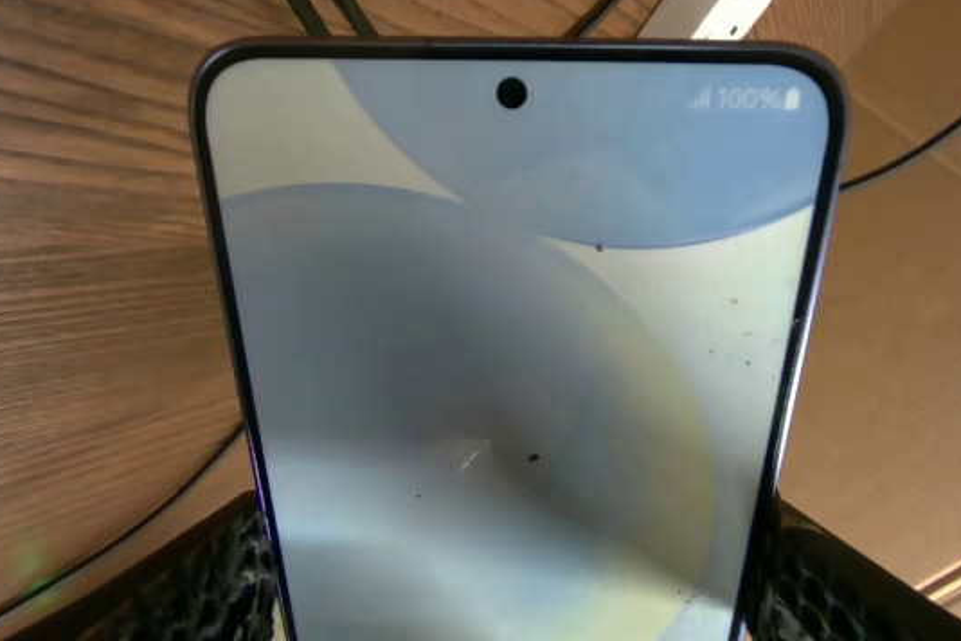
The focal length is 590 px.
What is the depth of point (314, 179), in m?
0.067
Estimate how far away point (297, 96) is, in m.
0.064
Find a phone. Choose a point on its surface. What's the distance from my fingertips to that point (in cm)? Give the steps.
Where the fingertips would meet: at (517, 524), depth: about 9.5 cm
Phone: at (519, 218), depth: about 6.8 cm
Forward = object depth - fingertip depth = 6.8 - 9.5 = -2.7 cm
Right of the fingertips: about 0.0 cm
Down from the fingertips: about -4.5 cm
Straight-line distance = sqrt(forward^2 + right^2 + down^2) = sqrt((-2.7)^2 + 0.0^2 + (-4.5)^2) = 5.2 cm
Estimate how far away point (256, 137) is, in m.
0.065
